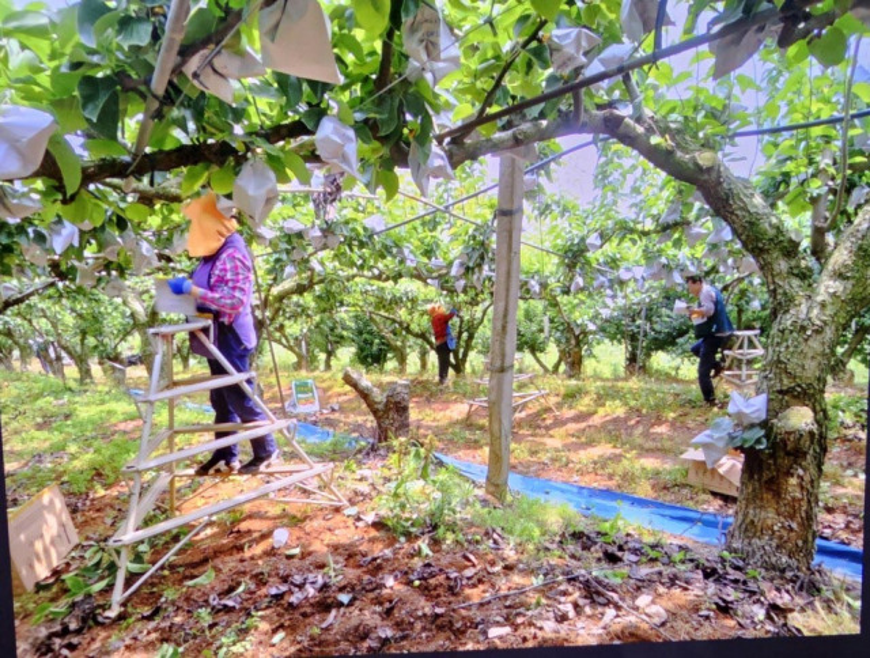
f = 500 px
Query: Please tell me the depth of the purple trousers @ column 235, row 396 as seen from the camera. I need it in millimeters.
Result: 2509
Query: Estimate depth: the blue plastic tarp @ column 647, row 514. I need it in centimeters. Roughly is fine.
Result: 279
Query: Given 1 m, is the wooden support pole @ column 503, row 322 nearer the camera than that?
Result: No.
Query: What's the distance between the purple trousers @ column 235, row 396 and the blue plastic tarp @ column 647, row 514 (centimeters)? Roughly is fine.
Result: 232
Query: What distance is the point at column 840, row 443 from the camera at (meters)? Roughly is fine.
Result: 2.41
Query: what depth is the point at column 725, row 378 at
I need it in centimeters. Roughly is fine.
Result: 273
